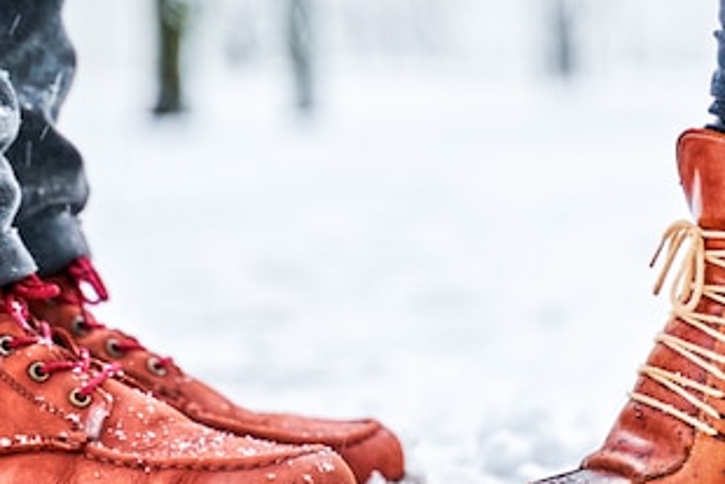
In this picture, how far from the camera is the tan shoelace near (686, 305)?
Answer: around 95.8 centimetres
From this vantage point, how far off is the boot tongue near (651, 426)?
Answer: around 94.8 centimetres
